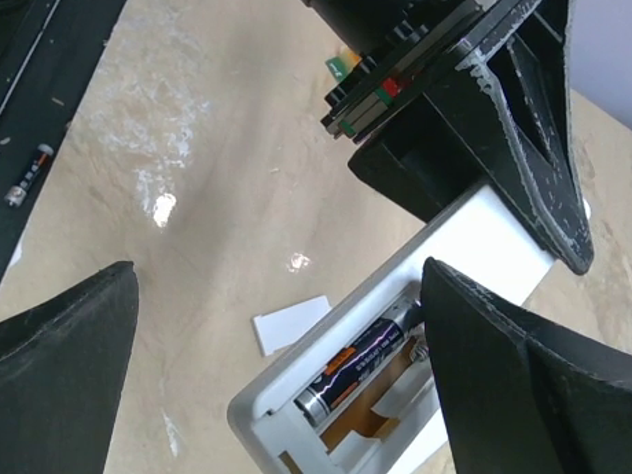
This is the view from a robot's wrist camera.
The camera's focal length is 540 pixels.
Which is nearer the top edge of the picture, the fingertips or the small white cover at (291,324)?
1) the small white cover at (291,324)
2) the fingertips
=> 2
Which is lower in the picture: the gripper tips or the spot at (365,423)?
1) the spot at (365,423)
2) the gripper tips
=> 1
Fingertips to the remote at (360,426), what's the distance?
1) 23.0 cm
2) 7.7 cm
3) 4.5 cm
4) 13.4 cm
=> 3
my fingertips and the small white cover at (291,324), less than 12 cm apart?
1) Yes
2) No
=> 2
